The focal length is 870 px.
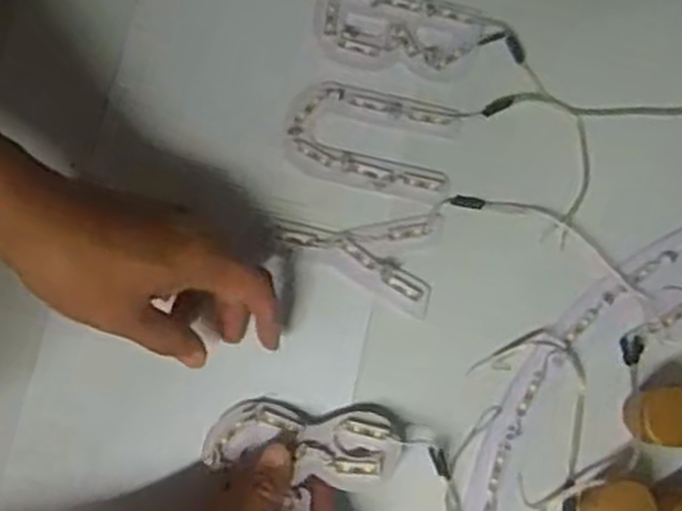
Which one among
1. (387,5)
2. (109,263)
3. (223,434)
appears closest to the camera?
(109,263)

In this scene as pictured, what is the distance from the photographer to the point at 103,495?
0.51 metres

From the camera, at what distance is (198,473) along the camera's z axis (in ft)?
1.68

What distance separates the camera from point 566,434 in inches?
20.44

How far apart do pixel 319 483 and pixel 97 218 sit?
20.3 centimetres

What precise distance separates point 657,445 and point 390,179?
0.23m

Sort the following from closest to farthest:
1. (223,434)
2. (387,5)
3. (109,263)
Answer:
1. (109,263)
2. (223,434)
3. (387,5)

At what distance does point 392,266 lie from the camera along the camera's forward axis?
1.775 feet

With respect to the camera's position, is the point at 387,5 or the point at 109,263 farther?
the point at 387,5

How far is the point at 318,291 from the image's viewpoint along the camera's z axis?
1.776ft

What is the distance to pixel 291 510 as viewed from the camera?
486 millimetres

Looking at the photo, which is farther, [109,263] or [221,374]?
[221,374]

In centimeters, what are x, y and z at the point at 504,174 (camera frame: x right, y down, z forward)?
(10.4, -5.2, 55.3)

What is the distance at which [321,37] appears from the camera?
1.859ft

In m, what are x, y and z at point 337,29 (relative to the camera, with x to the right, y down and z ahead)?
(-0.002, -0.147, 0.569)

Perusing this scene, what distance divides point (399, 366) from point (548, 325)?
9.4 centimetres

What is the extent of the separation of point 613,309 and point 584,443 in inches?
3.32

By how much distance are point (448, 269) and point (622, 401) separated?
0.13m

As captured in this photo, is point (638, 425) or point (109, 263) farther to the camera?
point (638, 425)

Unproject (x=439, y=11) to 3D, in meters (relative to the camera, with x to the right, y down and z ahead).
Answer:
(0.064, -0.160, 0.569)

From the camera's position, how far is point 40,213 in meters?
0.40

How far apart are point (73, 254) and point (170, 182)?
131 millimetres

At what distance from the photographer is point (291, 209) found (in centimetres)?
54.5
